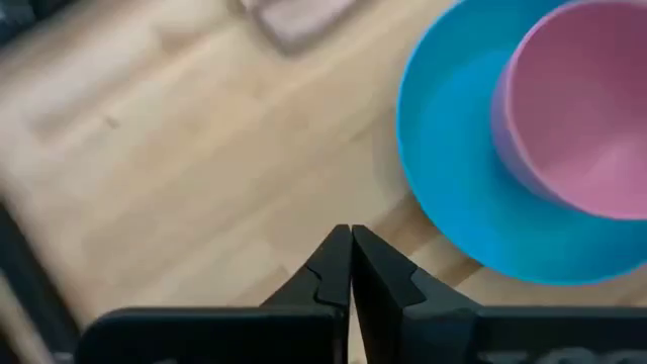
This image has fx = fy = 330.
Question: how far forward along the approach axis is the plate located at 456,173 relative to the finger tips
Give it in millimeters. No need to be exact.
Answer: 178

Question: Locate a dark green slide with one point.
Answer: Not visible

